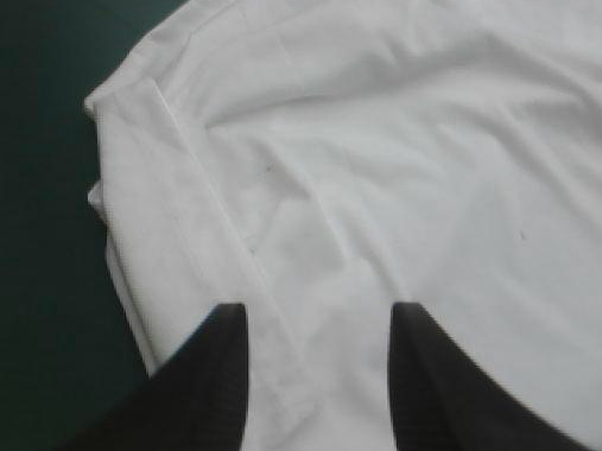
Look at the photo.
**Question:** How far does the T-shirt at (442, 148) lie from the point of view of this shot? A rough figure will do.
**Answer:** 0.33 m

**Question:** Distance from camera to the point at (209, 190): does it exceed 0.2 m? Yes or no?
**Answer:** yes

**Question:** Compare the depth of the point at (458, 156) and the point at (215, 426); which is closer to the camera?
**Answer:** the point at (215, 426)

**Question:** Please report the distance between the lens and the point at (559, 13). A rough figure will do.
**Answer:** 0.37 m

**Question:** how far the point at (10, 427) from the T-shirt at (442, 148)
A rough figure will do.
**Answer:** 0.26 m

**Question:** Which one's nearer, the point at (374, 251) or the point at (395, 394)?
**Answer:** the point at (395, 394)

**Question:** How far is the point at (209, 190) away from the point at (458, 156)? A rough figure will do.
**Answer:** 0.14 m

**Question:** How far back from the lens is the point at (10, 427)? A rough figure will do.
**Answer:** 0.28 m

